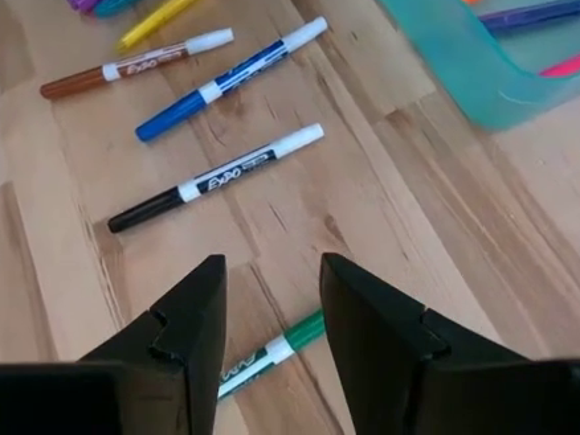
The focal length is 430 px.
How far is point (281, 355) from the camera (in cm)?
21.4
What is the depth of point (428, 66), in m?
0.249
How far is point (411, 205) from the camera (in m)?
0.230
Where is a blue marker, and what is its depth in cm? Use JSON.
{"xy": [269, 57], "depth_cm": 26.2}
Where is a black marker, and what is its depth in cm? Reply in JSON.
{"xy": [207, 183], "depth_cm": 24.7}
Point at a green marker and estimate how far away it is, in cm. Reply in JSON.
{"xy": [310, 329], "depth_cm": 21.6}
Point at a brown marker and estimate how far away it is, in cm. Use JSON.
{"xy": [86, 79], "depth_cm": 28.6}
